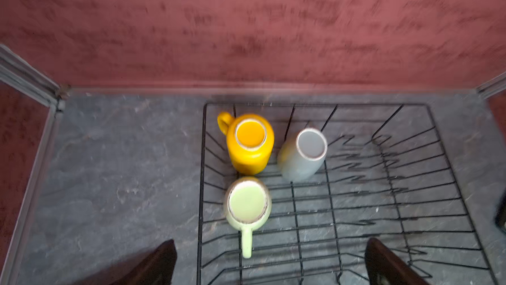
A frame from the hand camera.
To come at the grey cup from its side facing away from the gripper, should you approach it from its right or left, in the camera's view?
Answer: right
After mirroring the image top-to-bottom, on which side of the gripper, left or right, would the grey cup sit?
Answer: right
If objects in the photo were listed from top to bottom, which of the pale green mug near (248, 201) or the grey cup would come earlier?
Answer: the grey cup
